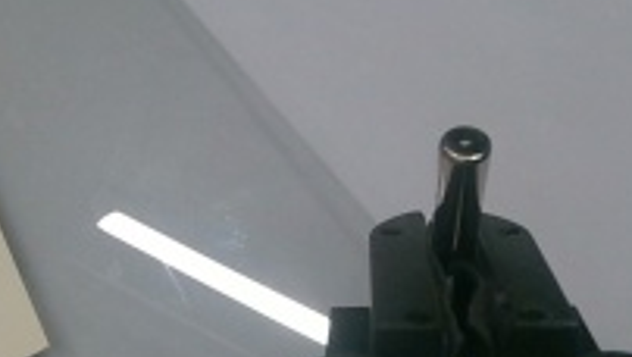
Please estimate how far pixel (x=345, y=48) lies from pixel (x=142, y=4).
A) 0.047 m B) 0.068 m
B) 0.068 m
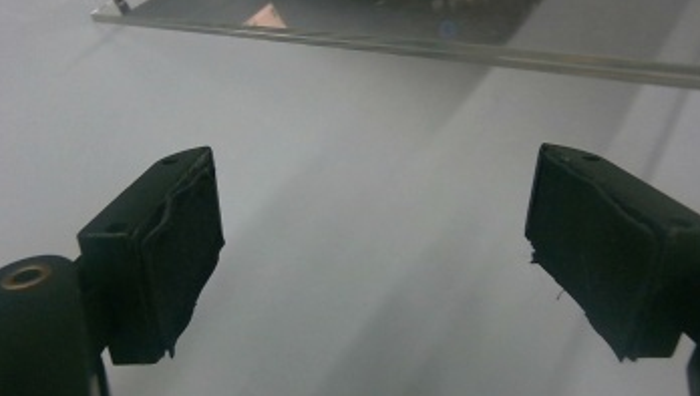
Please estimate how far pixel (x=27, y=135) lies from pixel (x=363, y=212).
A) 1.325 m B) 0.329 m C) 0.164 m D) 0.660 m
C) 0.164 m
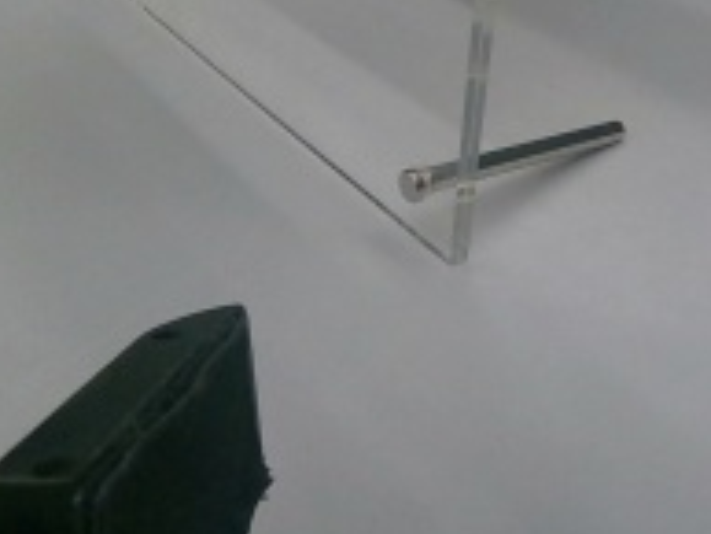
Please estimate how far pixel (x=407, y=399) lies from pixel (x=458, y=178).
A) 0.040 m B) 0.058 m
B) 0.058 m
